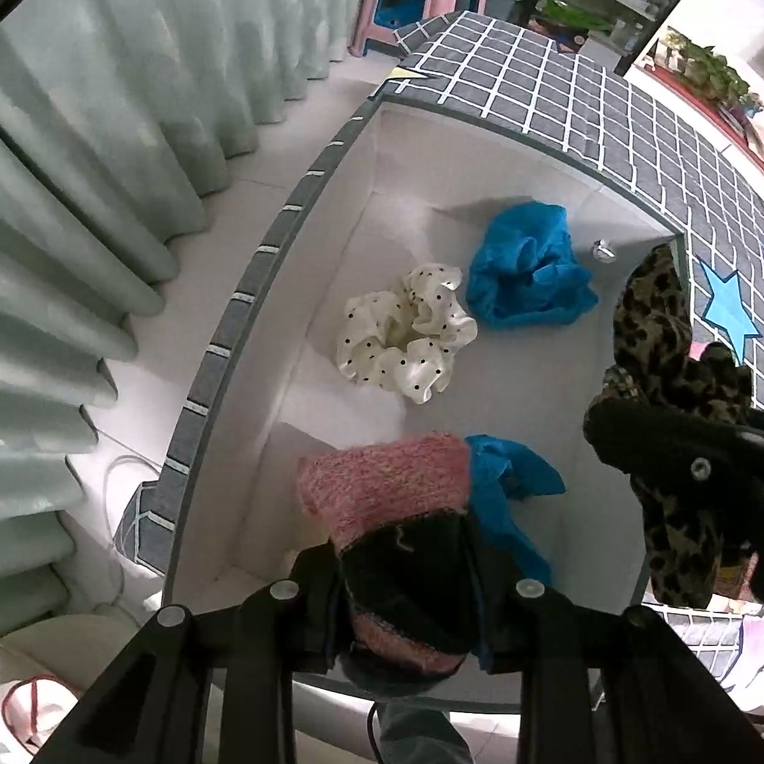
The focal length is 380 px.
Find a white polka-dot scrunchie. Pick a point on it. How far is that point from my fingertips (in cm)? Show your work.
Where the fingertips would meet: pixel (403, 521), depth ≈ 13.1 cm
White polka-dot scrunchie: pixel (408, 346), depth ≈ 19.7 cm
Forward = object depth - fingertip depth = 19.7 - 13.1 = 6.6 cm
Right of the fingertips ≈ 0.2 cm
Down from the fingertips ≈ -7.4 cm
Straight-line distance = √(forward² + right² + down²) = √(6.6² + 0.2² + (-7.4)²) = 9.9 cm
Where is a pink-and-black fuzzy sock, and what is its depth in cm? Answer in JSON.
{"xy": [395, 526], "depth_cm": 8.3}
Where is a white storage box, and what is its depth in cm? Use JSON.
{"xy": [315, 346], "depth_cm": 22.6}
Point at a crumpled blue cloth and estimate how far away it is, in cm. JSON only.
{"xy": [507, 489], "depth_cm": 20.7}
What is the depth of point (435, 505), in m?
0.09
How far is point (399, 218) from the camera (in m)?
0.24
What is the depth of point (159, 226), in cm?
66.1
